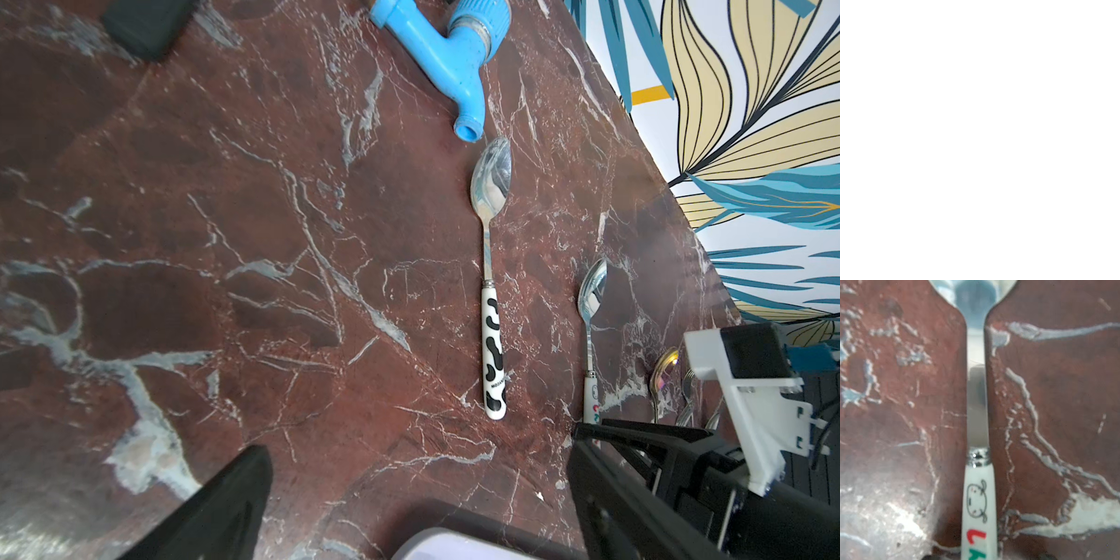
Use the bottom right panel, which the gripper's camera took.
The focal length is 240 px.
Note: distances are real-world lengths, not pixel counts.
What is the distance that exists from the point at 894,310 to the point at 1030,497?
0.264 ft

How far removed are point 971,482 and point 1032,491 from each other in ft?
0.084

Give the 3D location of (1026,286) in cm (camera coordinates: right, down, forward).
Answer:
(1.6, -4.2, 8.2)

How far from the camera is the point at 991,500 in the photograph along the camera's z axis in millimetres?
83

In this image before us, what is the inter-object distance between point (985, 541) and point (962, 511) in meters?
0.015

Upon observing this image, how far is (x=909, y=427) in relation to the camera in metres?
0.090

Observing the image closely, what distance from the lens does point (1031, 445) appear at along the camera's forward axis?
0.292ft

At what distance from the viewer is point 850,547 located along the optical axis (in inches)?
3.85

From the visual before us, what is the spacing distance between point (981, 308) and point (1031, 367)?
0.025 meters

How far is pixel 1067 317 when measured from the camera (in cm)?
8.3

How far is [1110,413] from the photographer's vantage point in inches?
3.38

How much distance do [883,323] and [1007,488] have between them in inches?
2.82

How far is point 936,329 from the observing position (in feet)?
0.279

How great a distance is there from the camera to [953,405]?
8.8 cm

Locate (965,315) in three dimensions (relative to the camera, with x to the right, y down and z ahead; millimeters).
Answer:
(-5, -32, 81)

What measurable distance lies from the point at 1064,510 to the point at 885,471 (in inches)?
2.82

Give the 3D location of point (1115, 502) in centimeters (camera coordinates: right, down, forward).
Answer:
(5.3, 3.0, 9.0)

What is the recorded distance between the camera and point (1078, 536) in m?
0.093
